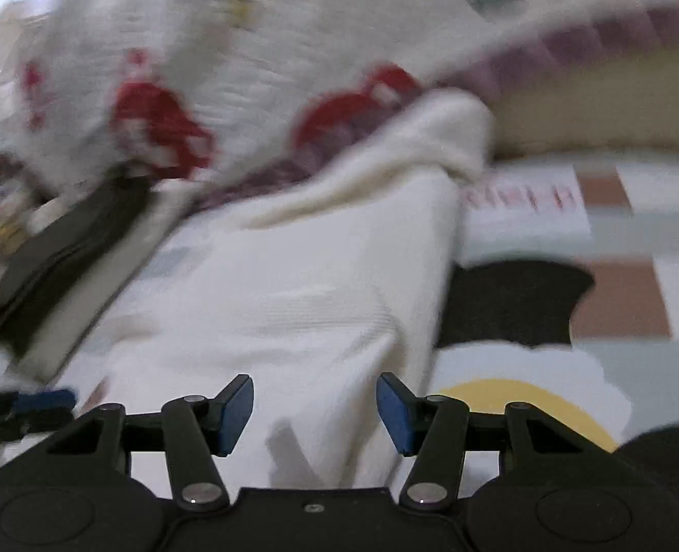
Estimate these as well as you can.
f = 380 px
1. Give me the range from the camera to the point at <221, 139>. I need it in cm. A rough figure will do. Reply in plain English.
The range from the camera to the point at <221, 139> is 56 cm.
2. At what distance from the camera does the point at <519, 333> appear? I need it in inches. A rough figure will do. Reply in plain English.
From the lens, the point at <519, 333> is about 9 in away.
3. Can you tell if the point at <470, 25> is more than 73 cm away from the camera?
No.
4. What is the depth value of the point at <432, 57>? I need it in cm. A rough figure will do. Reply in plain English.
The camera is separated from the point at <432, 57> by 36 cm.
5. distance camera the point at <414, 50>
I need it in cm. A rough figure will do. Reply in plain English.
Seen from the camera, the point at <414, 50> lies at a depth of 36 cm.
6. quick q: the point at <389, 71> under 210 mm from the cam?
No.
